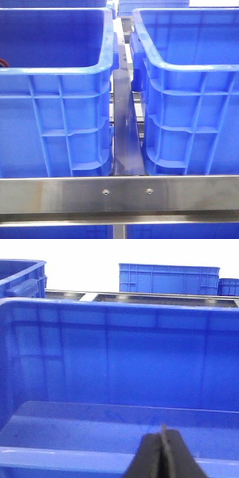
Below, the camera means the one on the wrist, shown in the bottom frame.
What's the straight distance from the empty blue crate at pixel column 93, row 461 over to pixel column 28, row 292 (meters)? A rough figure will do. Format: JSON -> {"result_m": 0.56}
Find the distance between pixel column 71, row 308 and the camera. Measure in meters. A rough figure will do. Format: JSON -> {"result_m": 0.49}
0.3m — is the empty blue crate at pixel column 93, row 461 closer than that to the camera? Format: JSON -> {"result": true}
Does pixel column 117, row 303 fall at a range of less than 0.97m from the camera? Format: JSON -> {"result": true}
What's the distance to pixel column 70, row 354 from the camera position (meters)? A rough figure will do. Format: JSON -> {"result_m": 0.51}
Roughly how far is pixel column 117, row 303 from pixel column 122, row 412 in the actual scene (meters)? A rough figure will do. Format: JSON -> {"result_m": 0.16}
